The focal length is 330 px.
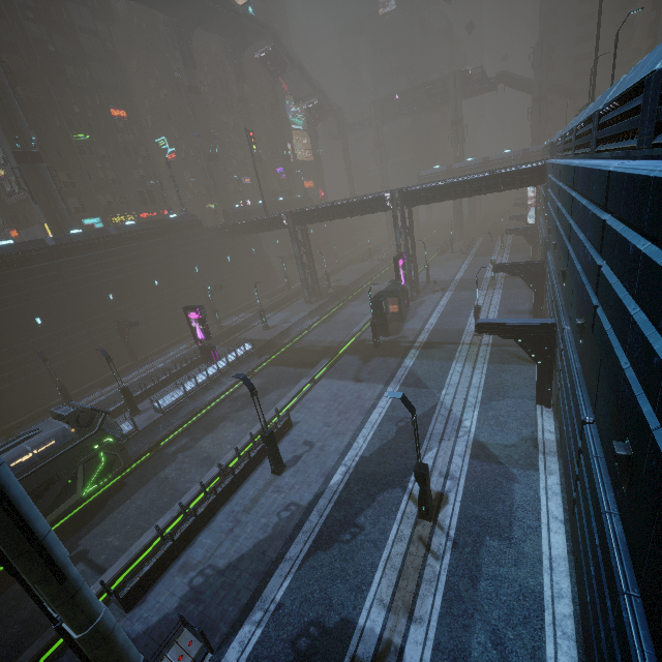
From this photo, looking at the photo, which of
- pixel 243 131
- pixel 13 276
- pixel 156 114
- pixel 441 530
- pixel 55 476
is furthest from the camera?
pixel 243 131

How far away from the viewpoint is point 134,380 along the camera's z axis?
105 ft

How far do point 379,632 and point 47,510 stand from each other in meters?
16.7

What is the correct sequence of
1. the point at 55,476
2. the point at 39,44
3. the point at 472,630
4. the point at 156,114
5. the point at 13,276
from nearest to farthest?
the point at 472,630
the point at 55,476
the point at 13,276
the point at 39,44
the point at 156,114

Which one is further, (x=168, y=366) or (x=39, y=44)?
(x=39, y=44)

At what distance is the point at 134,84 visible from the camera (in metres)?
56.4

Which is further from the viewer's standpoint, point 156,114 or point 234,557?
point 156,114

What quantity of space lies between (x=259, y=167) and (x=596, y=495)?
6552cm

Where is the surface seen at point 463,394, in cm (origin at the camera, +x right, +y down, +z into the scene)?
(808, 386, 2011)

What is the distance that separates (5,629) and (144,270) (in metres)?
32.2

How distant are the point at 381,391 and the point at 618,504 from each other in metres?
16.1

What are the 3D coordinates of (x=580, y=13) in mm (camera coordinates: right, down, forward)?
(47097, -59773, 62406)

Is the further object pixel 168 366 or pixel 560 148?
pixel 168 366

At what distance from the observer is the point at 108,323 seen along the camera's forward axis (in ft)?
114

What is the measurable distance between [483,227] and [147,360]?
73.5 metres

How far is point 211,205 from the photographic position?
59.4m

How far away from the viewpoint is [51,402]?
3070cm

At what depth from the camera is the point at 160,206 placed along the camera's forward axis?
5153 cm

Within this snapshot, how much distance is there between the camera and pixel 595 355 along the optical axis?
8406mm

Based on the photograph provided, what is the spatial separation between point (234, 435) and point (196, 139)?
1874 inches

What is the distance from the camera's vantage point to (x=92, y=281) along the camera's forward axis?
33500 millimetres

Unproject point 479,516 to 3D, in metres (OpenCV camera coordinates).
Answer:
(5.78, 7.23, 12.88)

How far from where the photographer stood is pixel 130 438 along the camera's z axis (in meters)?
22.8
